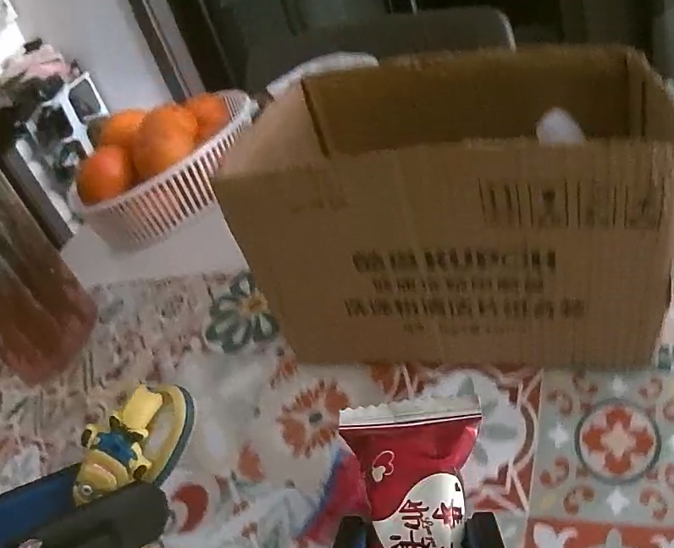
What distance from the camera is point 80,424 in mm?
401

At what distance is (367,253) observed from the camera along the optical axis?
0.269 m

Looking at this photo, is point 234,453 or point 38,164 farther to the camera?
point 38,164

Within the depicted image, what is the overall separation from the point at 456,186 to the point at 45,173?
202.1cm

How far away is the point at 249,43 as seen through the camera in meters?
1.640

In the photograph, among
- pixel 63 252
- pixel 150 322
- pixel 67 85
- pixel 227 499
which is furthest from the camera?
pixel 67 85

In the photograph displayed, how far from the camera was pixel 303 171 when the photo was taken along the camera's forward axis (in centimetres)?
24.4

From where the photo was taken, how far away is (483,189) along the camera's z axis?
0.729 ft

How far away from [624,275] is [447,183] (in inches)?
3.82

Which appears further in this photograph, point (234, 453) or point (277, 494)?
point (234, 453)

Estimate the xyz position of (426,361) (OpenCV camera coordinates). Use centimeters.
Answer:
(5.6, 5.4, 31.9)

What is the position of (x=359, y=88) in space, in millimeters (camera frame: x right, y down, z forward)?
(12, -134, 360)

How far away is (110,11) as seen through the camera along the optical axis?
1521 millimetres

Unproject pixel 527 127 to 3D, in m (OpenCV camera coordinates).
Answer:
(0.126, -0.106, 0.336)

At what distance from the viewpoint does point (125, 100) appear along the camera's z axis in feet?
5.793

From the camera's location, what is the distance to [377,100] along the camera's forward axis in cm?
36.1

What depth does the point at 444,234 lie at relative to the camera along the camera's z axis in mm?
246

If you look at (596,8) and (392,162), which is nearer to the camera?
(392,162)

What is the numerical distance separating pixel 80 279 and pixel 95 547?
1.820 ft

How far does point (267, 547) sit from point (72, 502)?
0.154 metres

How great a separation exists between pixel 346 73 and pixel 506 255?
0.191m

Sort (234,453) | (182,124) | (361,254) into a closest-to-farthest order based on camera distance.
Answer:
(361,254)
(234,453)
(182,124)

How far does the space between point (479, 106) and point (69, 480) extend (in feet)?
1.055
